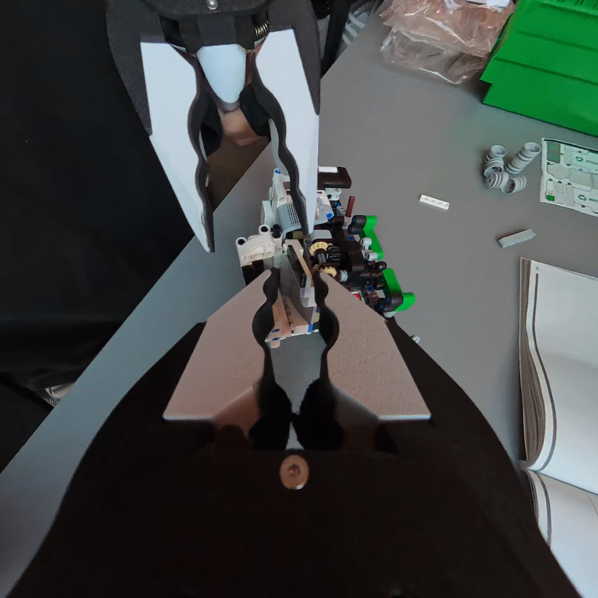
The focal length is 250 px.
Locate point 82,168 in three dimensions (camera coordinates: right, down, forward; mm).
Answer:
(-191, -115, 221)

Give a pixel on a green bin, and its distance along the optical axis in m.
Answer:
(550, 64), 0.294 m

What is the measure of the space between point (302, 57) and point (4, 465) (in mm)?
402

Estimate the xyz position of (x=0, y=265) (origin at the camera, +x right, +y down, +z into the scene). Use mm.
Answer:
(-236, -26, 199)

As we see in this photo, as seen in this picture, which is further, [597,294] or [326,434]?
[597,294]

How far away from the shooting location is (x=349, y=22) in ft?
2.488

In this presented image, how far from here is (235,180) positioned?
0.396 m

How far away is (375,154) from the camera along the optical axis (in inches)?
12.53

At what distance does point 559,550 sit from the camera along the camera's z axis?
158mm

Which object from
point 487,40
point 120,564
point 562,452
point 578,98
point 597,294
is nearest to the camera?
point 120,564

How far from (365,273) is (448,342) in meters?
0.124

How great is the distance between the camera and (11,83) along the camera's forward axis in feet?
0.571

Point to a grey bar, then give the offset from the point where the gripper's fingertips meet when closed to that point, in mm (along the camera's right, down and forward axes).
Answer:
(516, 238), offset (226, -48, 108)

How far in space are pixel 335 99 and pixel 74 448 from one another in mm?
491

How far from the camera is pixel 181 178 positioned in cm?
13.6

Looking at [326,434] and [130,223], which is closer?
[326,434]

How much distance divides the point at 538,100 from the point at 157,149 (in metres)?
0.468

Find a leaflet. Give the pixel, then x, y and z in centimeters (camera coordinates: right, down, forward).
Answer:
[569, 177], at (32.6, -14.6, 30.2)

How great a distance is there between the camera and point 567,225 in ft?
0.903

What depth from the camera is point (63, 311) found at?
0.804 ft
